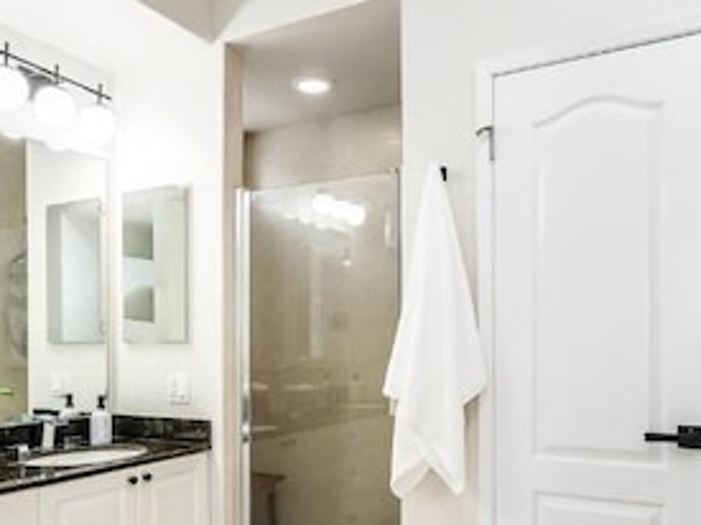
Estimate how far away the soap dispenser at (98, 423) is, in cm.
288.3
